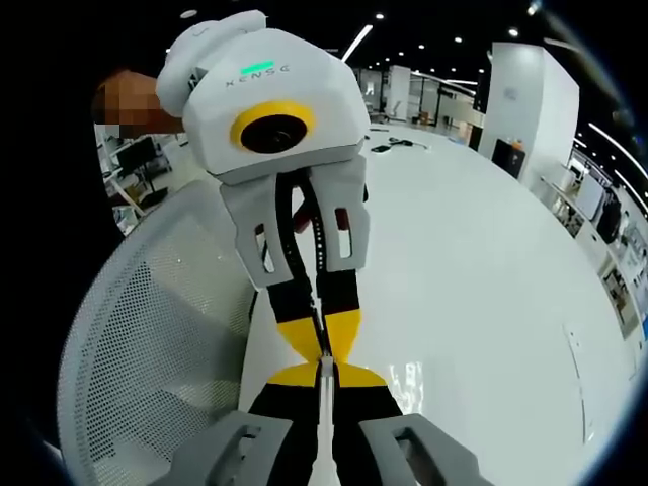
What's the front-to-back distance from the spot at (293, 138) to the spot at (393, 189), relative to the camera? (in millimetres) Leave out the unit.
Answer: 435
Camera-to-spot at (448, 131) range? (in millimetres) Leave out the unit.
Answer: 4269
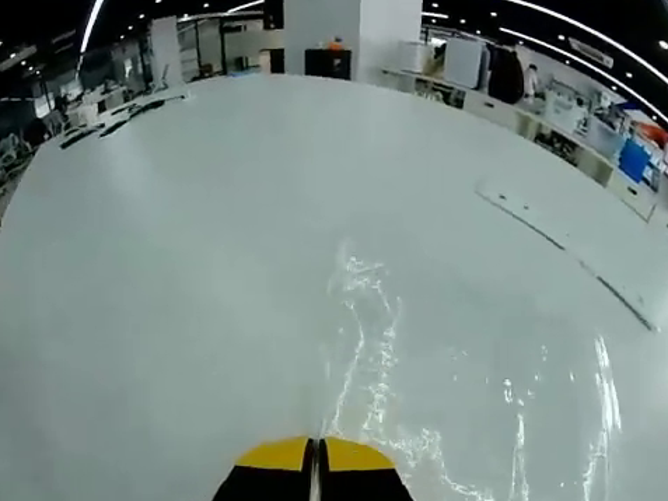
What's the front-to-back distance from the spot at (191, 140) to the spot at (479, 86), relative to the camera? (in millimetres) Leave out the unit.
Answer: 1331
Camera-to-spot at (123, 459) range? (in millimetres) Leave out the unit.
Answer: 94
